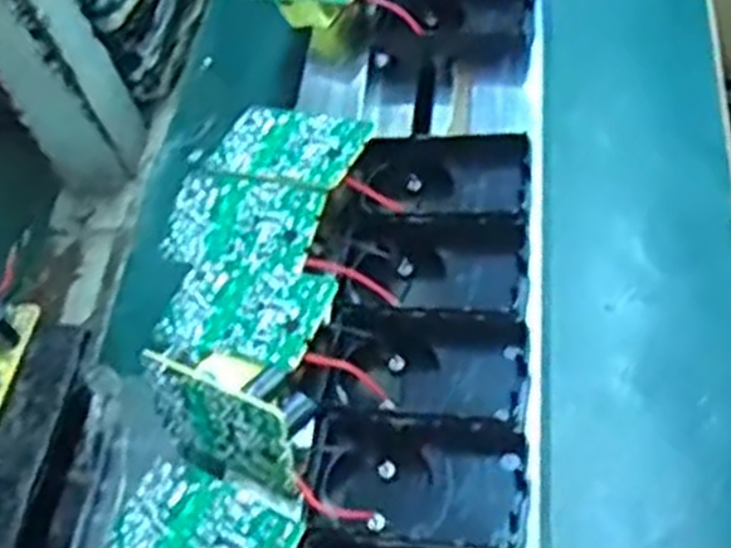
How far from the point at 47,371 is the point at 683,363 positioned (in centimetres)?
26.5

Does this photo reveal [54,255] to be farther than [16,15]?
Yes

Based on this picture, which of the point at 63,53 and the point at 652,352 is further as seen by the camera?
the point at 63,53

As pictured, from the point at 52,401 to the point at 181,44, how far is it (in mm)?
251

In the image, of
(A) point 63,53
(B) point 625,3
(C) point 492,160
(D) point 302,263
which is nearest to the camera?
(D) point 302,263

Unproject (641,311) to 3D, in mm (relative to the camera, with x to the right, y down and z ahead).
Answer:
(121, 16, 429)

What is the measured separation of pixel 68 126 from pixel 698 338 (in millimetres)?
314

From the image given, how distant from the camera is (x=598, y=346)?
42.4 cm

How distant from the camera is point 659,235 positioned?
1.481 ft

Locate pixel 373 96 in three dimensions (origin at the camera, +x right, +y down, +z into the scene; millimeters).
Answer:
(4, -85, 479)

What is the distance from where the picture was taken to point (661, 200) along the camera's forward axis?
46.4cm

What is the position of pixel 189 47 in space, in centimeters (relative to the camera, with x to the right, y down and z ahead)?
(-10.1, -13.0, 58.2)

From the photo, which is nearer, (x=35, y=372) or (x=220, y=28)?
(x=35, y=372)

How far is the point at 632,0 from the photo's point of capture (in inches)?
21.48

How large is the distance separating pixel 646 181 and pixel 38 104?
292mm

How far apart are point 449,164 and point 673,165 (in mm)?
131

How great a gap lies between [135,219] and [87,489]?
6.05 inches

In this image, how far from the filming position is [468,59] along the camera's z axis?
1.485 ft

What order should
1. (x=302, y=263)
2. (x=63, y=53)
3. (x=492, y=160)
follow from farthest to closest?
(x=63, y=53) → (x=492, y=160) → (x=302, y=263)

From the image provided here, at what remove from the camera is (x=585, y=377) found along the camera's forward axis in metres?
0.416

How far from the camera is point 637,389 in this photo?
0.409m

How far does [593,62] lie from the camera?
0.518 meters

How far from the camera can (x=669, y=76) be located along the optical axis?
1.656 feet
